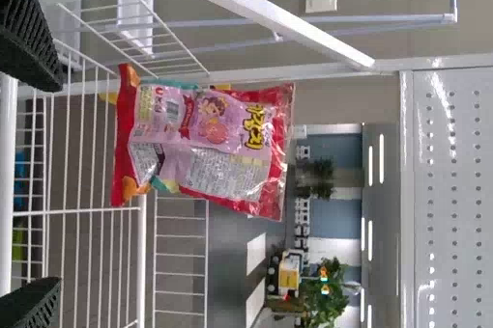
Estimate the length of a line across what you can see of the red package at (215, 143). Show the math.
Actual span ≈ 21.0 cm
Endpoints: (117, 135), (285, 149)
Apparent span = sqrt((285 - 117)^2 + (149 - 135)^2) = 169 px
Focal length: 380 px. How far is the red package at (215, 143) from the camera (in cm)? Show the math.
Distance = focal length * actual span / apparent span = 380 * 21.0 / 169 = 47.2 cm
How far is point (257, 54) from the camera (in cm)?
155.8
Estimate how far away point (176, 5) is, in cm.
166.4
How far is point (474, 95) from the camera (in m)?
0.440
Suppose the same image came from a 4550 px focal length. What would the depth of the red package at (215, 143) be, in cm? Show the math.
Distance = focal length * actual span / apparent span = 4550 * 21.0 / 169 = 565.4 cm
